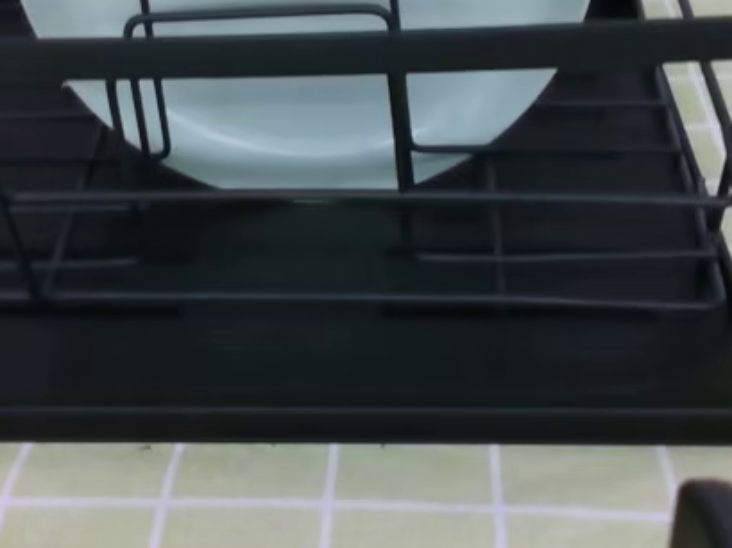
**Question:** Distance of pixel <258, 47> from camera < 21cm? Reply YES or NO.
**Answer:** NO

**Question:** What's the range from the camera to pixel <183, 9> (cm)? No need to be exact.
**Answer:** About 38cm from the camera.

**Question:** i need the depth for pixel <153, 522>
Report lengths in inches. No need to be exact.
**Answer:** 13in or so.

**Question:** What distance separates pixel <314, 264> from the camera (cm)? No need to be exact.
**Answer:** Estimated at 39cm.

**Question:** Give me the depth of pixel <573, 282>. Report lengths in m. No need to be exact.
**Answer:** The depth is 0.38m.

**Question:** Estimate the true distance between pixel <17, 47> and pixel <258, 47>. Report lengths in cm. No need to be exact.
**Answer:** roughly 6cm

